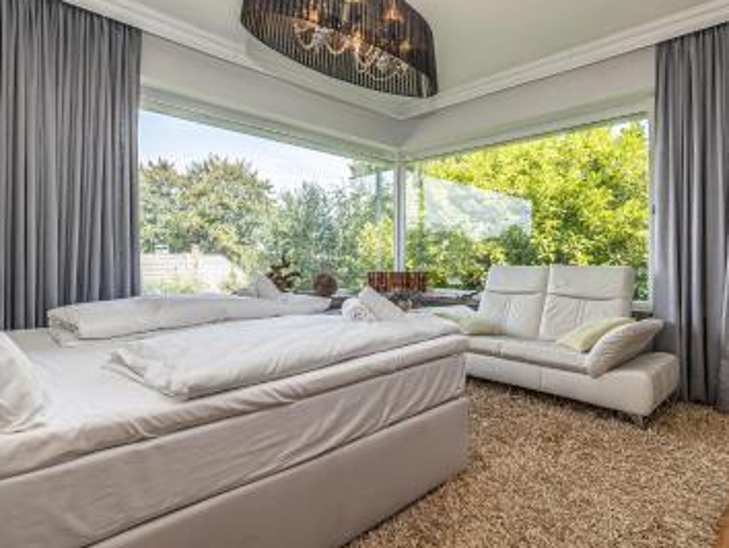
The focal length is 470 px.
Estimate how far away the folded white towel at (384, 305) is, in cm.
230.7
